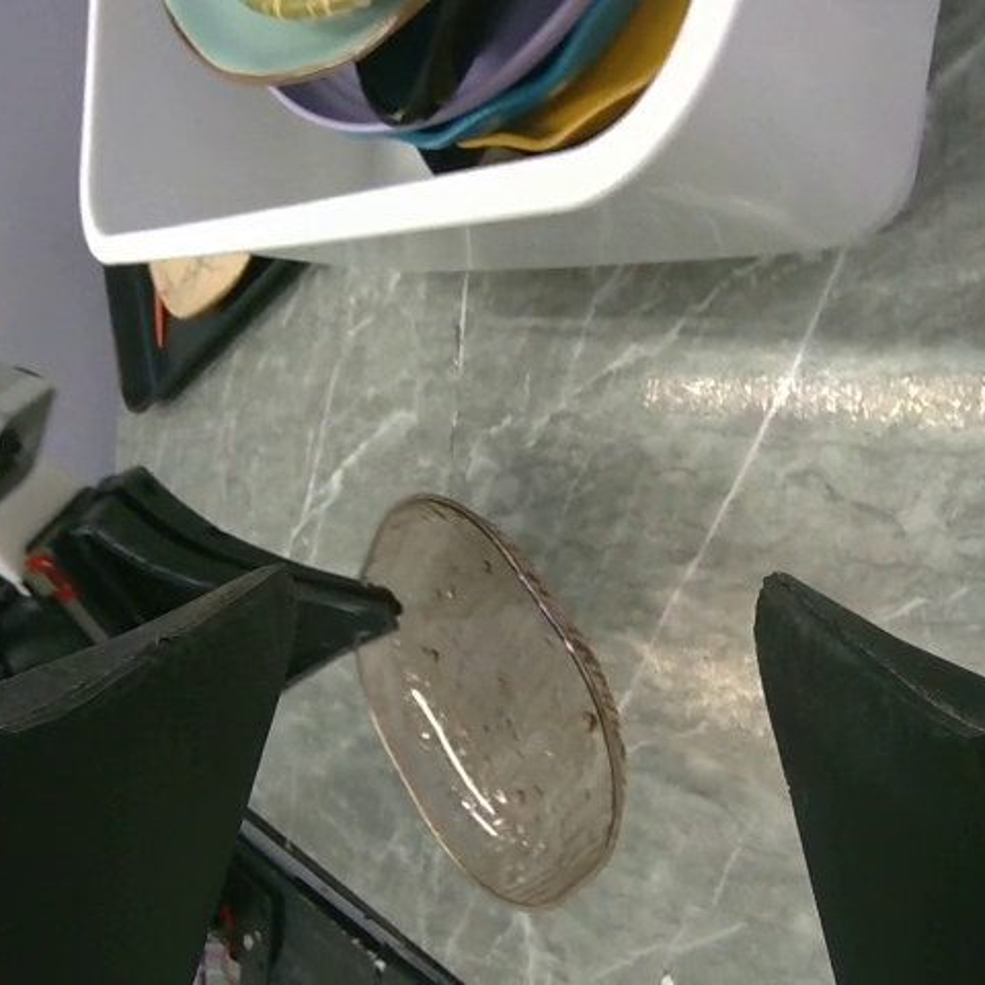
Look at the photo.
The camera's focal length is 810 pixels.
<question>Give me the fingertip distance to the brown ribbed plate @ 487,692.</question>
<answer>About 17.8 centimetres.</answer>
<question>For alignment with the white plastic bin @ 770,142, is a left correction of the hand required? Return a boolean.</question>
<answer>False</answer>
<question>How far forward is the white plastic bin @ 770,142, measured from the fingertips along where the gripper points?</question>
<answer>About 10.5 centimetres.</answer>
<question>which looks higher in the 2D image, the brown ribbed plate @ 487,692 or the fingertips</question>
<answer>The fingertips.</answer>
